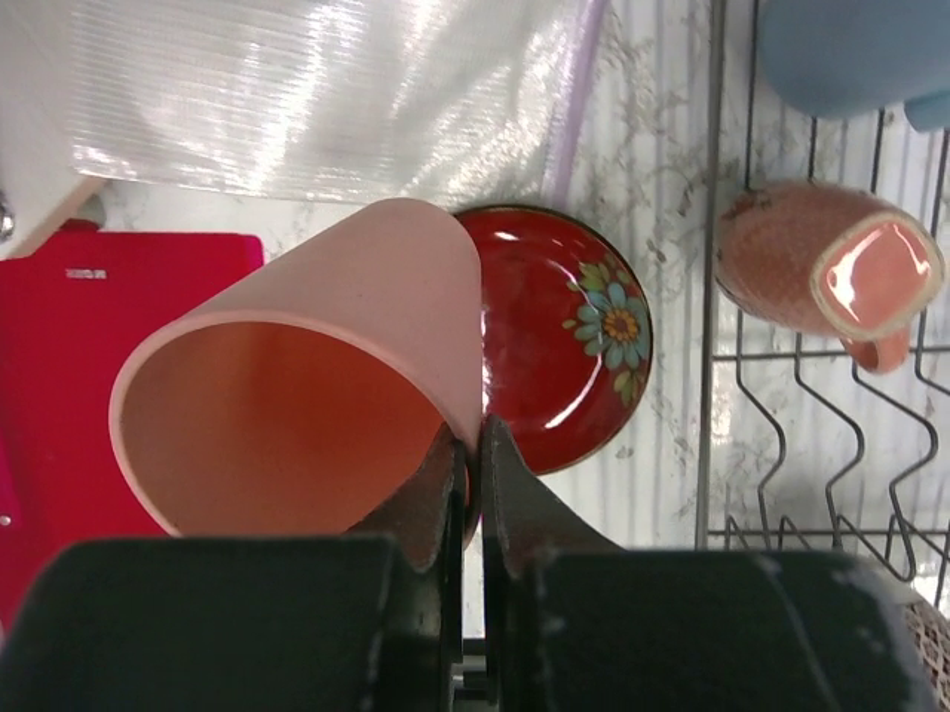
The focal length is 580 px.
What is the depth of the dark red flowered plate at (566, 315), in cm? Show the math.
Physical size ≈ 14.4 cm
Opposite edges: (546, 209), (580, 459)
Size in the image = √((580 - 546)² + (459 - 209)²) = 252 px
Depth = focal length · physical size / size in the image = 580 · 14.4 / 252 = 33.1 cm
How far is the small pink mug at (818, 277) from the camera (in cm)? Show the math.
Physical size ≈ 5.6 cm
Opposite edges: (794, 329), (860, 192)
Size in the image = √((860 - 794)² + (329 - 192)²) = 152 px
Depth = focal length · physical size / size in the image = 580 · 5.6 / 152 = 21.4 cm
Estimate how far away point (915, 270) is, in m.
0.204
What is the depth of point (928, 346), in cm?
31.7
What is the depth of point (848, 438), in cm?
33.7
